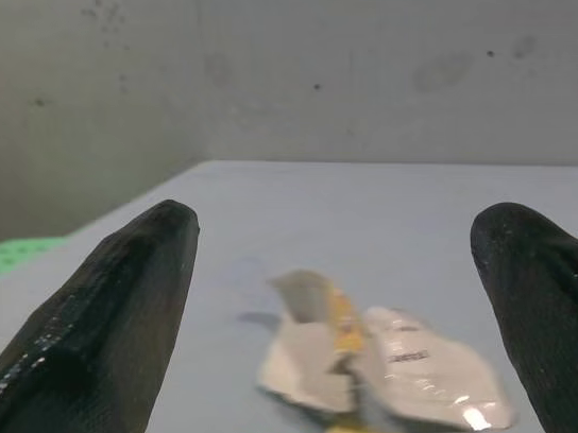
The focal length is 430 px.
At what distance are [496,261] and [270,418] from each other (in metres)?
0.183

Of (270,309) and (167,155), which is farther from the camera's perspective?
(167,155)

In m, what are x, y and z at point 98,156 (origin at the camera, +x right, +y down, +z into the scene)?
(-0.372, -0.118, 0.839)

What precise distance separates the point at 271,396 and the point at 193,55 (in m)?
0.645

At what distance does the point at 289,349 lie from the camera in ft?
0.912

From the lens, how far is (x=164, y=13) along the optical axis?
0.729 m

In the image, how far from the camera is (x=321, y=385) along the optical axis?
9.76 inches

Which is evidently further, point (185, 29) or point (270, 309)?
point (185, 29)

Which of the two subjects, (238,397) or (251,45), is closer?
(238,397)

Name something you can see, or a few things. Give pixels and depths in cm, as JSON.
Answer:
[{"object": "beige wrapper", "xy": [384, 363], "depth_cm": 23.1}]

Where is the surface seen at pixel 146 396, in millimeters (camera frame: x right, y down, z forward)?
(-25, 31, 77)

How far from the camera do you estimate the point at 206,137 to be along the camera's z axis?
30.77 inches

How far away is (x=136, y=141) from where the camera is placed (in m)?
0.807

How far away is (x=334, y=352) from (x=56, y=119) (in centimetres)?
79.7

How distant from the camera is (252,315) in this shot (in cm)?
31.9

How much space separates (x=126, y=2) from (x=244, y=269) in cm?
59.8

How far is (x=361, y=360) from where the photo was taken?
0.227 m

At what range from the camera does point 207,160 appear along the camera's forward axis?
2.604 ft
